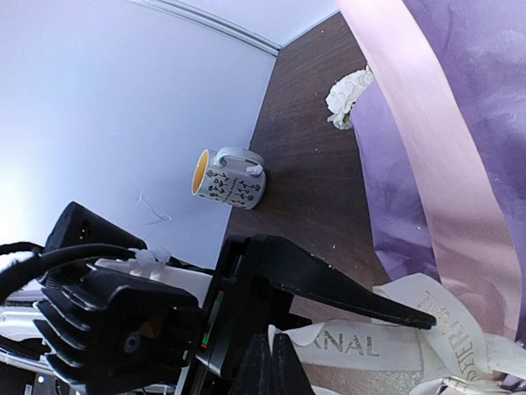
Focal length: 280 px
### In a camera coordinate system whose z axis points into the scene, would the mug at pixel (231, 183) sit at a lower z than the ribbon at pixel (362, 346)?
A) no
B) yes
A)

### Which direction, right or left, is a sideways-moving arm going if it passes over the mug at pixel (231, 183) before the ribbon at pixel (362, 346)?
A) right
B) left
A)

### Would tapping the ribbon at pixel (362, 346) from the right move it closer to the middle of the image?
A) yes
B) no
A)

